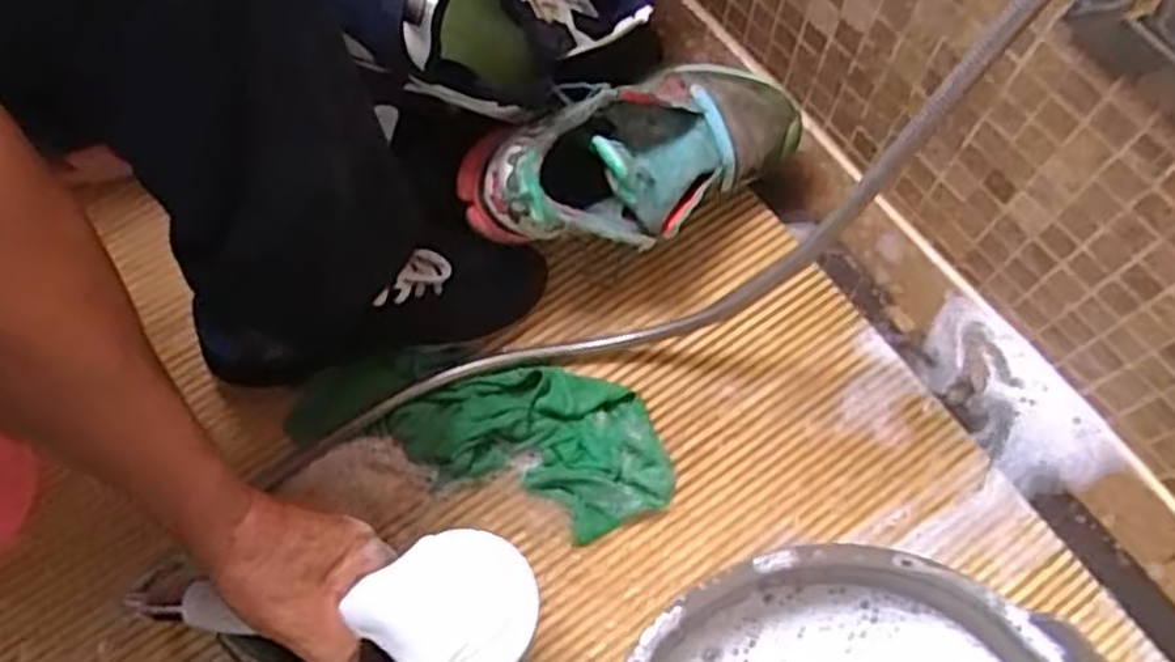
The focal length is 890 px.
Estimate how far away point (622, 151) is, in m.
0.665
